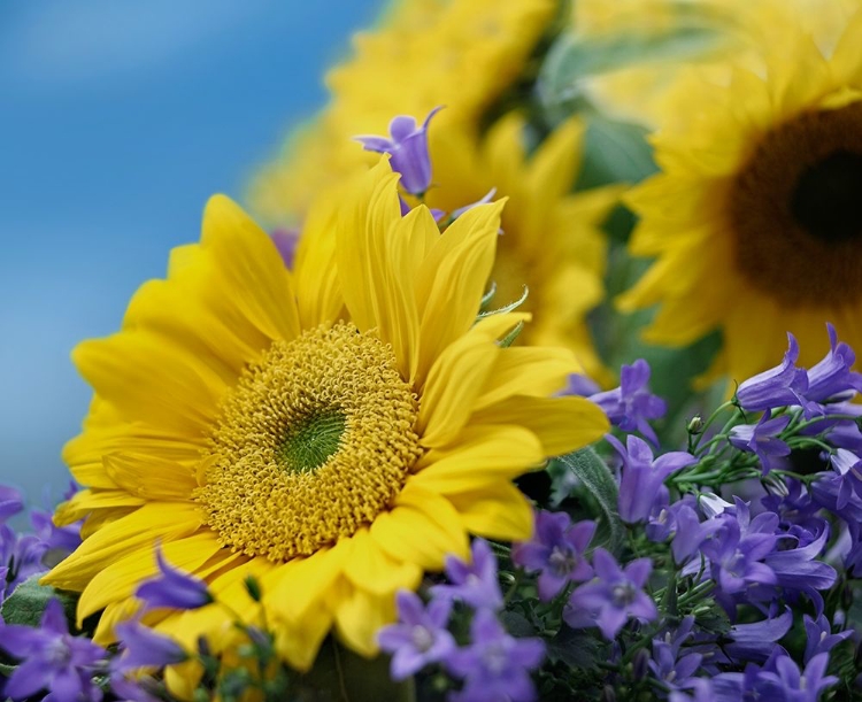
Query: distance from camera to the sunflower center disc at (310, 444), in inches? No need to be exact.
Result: 15 in
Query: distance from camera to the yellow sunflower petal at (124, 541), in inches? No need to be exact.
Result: 15 in
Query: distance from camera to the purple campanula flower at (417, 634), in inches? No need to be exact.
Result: 12 in
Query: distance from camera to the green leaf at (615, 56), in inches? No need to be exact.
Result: 23 in
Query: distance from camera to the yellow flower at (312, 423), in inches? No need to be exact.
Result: 15 in
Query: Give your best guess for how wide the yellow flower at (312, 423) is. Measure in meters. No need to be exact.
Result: 0.13 m
